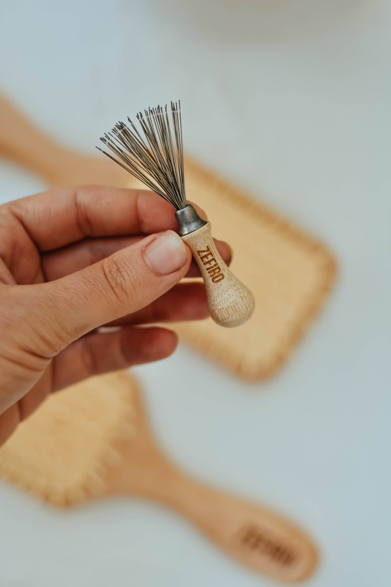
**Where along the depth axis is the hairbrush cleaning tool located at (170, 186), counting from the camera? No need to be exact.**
Roughly 21 centimeters

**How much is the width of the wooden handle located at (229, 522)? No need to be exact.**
Roughly 3 centimeters

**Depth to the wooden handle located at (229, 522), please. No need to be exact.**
Roughly 32 centimeters

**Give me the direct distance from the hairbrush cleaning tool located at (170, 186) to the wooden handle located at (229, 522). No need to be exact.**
Roughly 21 centimeters

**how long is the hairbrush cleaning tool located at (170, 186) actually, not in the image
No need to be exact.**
Roughly 9 centimeters

